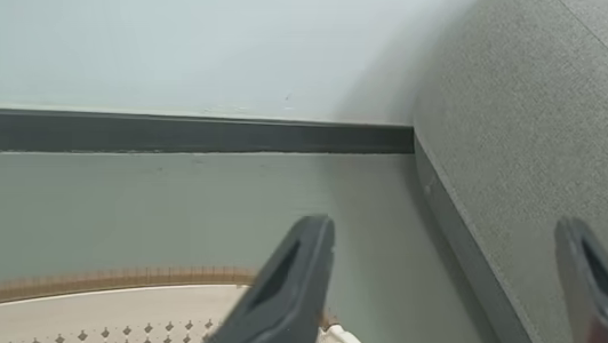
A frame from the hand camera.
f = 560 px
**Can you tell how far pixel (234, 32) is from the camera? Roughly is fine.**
About 58 cm.

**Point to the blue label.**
Not in frame.

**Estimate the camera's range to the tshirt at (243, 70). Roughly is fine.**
Not in frame.

